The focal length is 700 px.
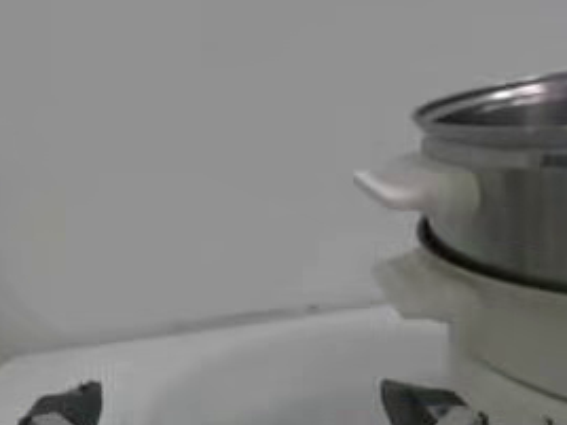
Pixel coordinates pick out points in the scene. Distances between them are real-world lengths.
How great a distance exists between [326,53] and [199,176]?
169mm

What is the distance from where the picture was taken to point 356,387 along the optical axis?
0.56 m

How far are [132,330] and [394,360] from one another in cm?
27.7

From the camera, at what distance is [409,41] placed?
26.61 inches

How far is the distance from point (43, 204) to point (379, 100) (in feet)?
1.14

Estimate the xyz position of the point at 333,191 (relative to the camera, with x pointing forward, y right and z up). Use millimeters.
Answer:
(700, 47, 20)

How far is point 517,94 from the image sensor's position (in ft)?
1.60

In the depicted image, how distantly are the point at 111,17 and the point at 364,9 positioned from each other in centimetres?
23.8

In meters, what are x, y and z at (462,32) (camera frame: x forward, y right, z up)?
(0.679, 0.165, 0.168)

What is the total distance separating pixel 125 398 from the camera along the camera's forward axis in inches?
22.69

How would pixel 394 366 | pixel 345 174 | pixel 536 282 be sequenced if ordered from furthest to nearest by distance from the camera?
pixel 345 174 > pixel 394 366 > pixel 536 282

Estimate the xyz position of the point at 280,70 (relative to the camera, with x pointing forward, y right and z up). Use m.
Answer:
(0.671, -0.005, 0.135)

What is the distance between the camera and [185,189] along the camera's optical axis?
0.69 meters

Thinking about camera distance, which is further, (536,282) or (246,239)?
(246,239)

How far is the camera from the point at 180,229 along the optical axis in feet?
2.28

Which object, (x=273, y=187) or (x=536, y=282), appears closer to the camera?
(x=536, y=282)

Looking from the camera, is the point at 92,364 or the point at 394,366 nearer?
the point at 394,366

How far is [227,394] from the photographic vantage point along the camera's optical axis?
22.34 inches

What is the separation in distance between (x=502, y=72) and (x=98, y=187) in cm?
40.6

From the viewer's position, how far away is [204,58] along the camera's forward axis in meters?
0.66

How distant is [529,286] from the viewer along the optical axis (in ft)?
1.05

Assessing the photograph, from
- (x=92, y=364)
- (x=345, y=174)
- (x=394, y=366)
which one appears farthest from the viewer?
(x=345, y=174)

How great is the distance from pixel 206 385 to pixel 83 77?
313mm
